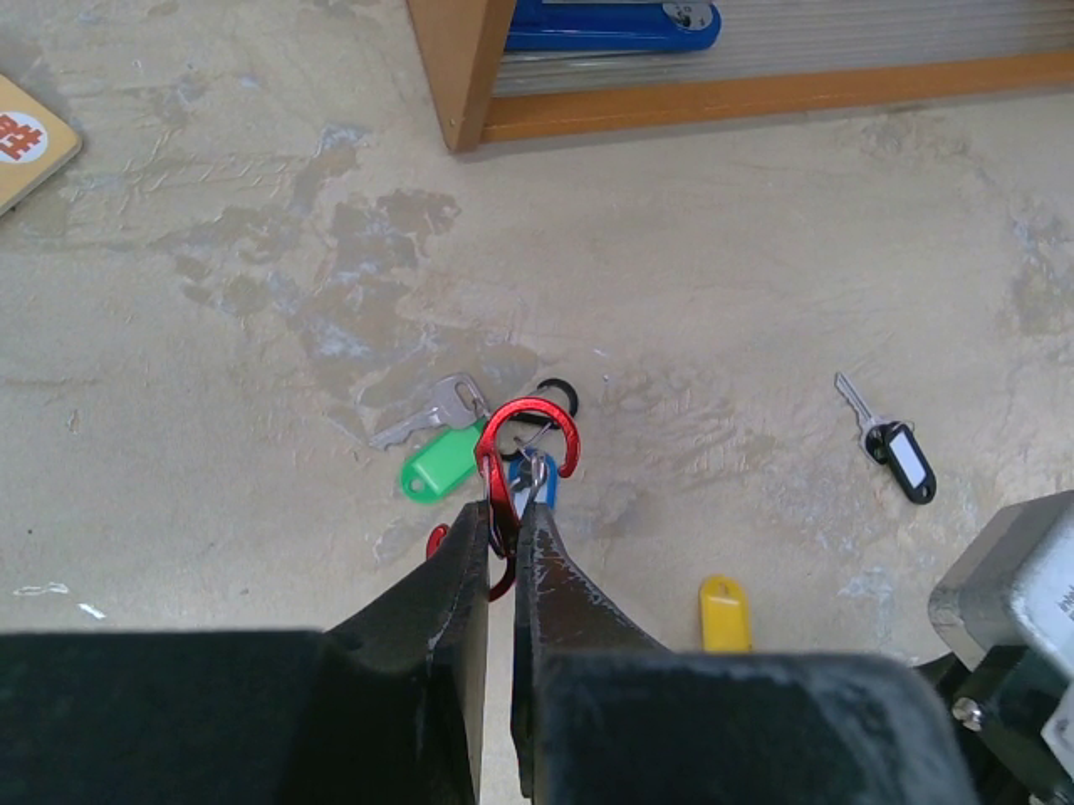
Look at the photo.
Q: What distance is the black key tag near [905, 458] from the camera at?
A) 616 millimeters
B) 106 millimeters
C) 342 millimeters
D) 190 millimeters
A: C)
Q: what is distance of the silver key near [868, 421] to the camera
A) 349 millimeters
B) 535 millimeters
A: A)
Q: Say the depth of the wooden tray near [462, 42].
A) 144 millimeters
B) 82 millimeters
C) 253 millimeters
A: C)
